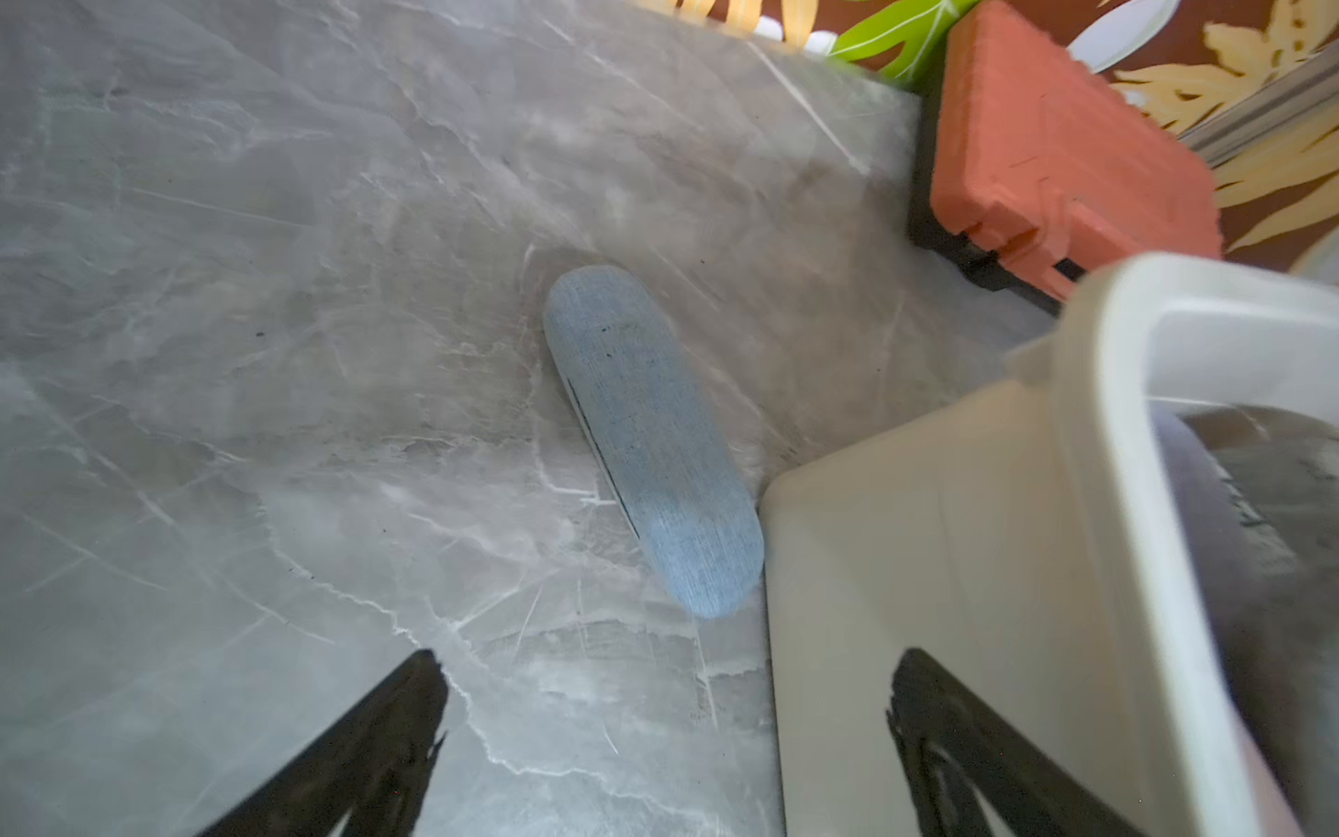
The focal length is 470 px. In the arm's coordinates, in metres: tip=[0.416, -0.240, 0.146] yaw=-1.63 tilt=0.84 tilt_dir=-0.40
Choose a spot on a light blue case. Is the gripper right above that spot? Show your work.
Light blue case: at (653, 434)
Going straight down, the gripper lands at: (567, 620)
Gap right in the picture ≈ 0.027 m
Gap up in the picture ≈ 0.074 m
Picture right, in the arm's axes = (cos(yaw), sin(yaw)) = (cos(-1.63), sin(-1.63)) = (-0.059, -0.998)
Picture up, in the arm's axes = (-sin(yaw), cos(yaw)) = (0.998, -0.059)
Move = gap right × picture right + gap up × picture up = 0.027 × (-0.059, -0.998) + 0.074 × (0.998, -0.059) = (0.072, -0.031) m
Target = tip + move = (0.416, -0.240) + (0.072, -0.031) = (0.488, -0.271) m
Length of the move = √(0.072² + (-0.031)²) = 0.078 m
Lined up (within 0.02 m)? 0.078 ≥ 0.02, so no
